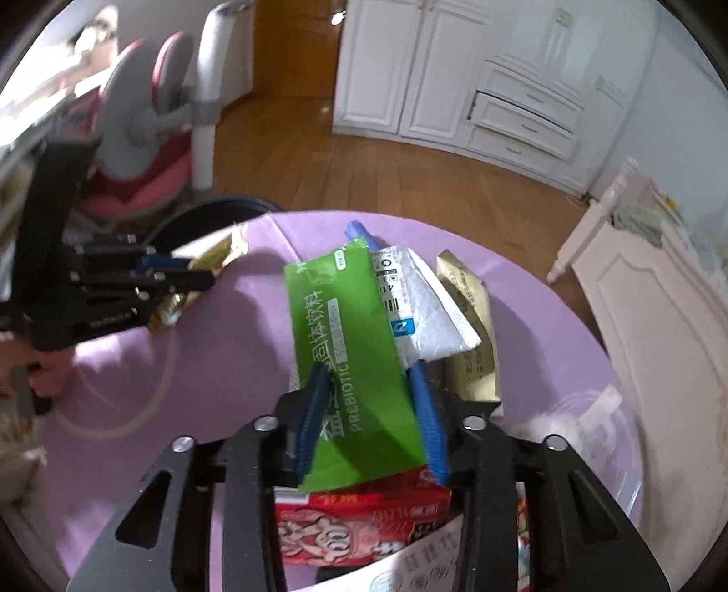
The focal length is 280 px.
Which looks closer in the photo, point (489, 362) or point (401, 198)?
point (489, 362)

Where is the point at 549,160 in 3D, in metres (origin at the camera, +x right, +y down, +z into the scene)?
(1.426, -1.117, 1.637)

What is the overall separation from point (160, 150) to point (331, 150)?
1.091 meters

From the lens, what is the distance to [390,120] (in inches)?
62.22

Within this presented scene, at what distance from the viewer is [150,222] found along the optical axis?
663mm

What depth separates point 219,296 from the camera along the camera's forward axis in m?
0.203

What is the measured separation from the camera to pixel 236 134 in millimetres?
1579

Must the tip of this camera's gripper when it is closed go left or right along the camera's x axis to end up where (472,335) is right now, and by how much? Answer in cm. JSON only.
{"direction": "right", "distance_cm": 6.0}

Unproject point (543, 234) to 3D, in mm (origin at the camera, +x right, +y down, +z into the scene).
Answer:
(1001, -393, 1333)

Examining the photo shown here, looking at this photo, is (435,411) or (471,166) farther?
(471,166)

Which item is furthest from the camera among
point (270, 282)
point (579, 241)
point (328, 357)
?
point (579, 241)

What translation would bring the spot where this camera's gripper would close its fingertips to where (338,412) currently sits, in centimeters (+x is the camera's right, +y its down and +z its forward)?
(-1.3, 0.9, -1.8)

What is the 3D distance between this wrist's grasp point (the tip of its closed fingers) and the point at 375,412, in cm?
2.2

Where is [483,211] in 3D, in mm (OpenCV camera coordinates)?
(615, -486, 1331)

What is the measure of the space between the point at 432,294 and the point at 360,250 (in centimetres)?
5.2

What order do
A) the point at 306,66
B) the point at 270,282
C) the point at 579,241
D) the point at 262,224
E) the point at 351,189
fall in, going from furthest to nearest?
1. the point at 306,66
2. the point at 351,189
3. the point at 579,241
4. the point at 262,224
5. the point at 270,282

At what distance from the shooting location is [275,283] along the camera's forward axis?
219 millimetres

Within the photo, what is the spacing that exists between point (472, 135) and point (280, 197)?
54.38 inches

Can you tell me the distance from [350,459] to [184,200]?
957 mm

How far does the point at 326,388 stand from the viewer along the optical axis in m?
0.108

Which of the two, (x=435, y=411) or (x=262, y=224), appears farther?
(x=262, y=224)

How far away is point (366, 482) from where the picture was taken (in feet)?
0.350

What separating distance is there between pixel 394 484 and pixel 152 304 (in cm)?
16.3

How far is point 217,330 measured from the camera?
18.8cm

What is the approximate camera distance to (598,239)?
0.809m

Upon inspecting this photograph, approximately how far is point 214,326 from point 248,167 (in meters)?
1.450

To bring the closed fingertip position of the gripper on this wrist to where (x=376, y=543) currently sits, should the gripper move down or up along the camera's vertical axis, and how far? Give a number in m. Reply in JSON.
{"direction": "down", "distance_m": 0.076}
